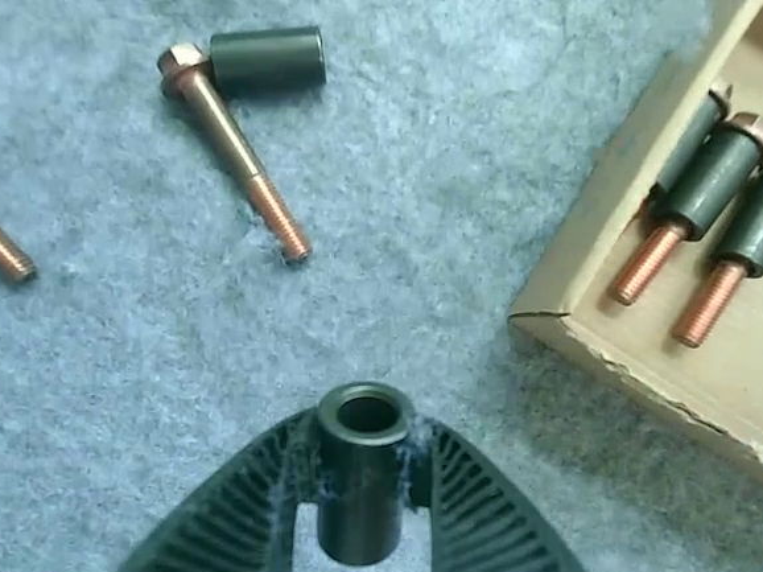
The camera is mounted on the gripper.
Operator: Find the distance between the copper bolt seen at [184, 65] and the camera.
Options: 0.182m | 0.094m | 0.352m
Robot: 0.182m
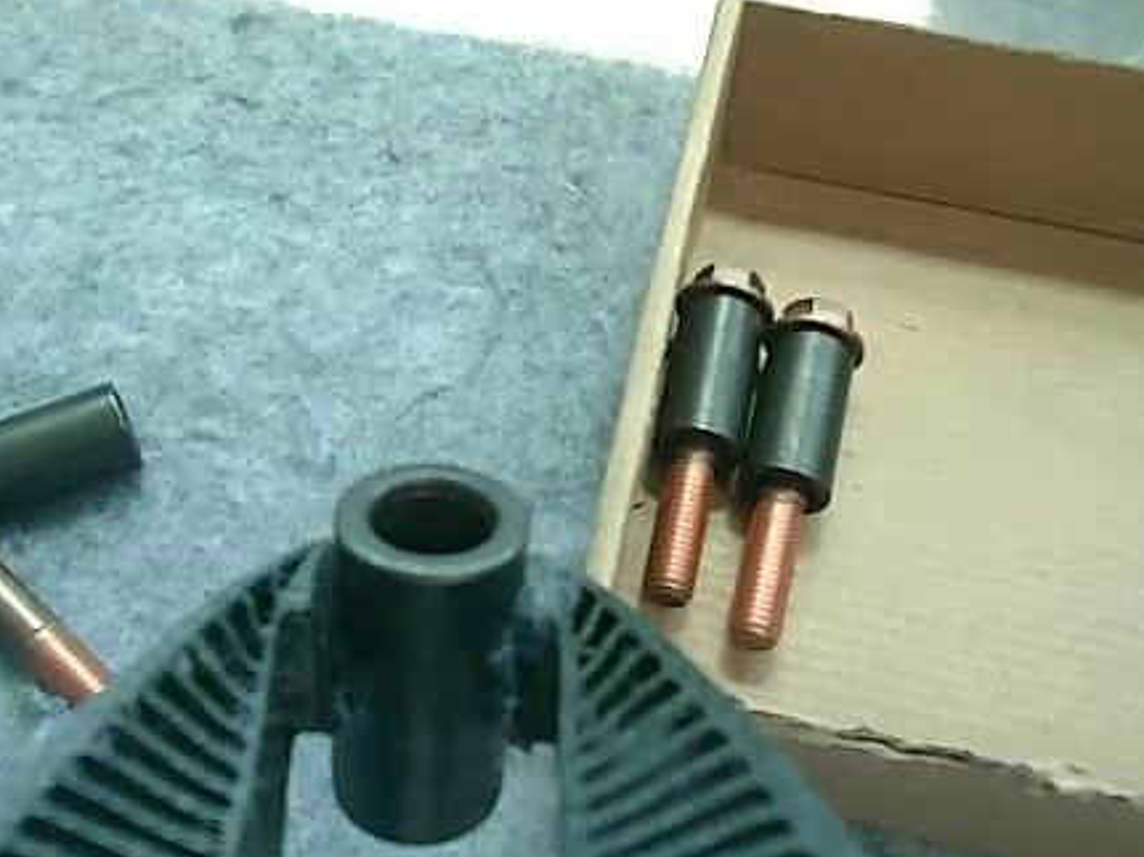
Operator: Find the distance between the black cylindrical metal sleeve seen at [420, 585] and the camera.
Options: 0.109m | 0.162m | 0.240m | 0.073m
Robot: 0.109m
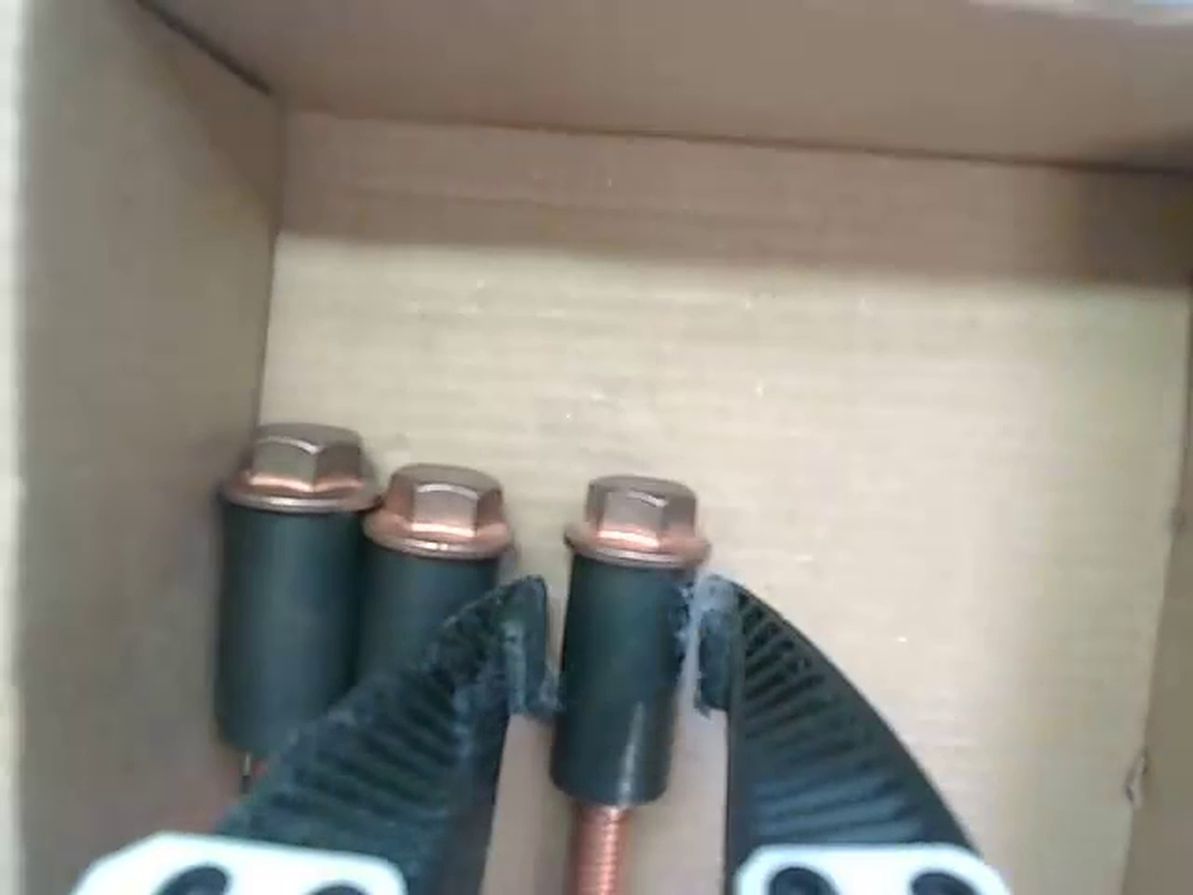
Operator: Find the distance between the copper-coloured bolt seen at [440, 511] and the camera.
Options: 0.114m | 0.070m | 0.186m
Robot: 0.114m
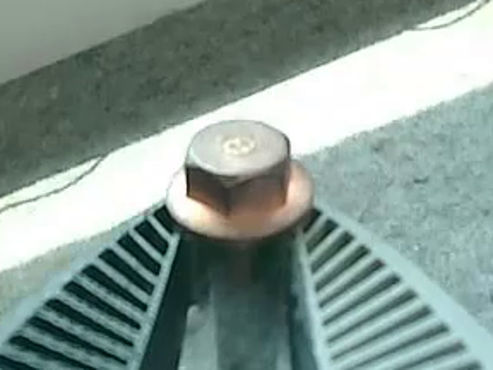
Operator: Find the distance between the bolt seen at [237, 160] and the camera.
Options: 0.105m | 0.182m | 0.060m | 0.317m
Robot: 0.105m
